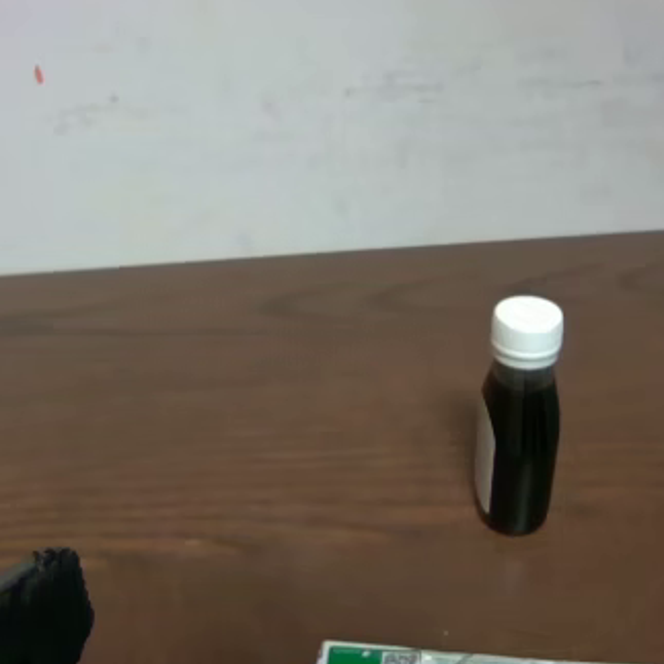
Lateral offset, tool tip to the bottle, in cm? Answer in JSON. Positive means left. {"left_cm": -5.8}
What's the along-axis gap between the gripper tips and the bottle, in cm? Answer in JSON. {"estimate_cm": 17.6}
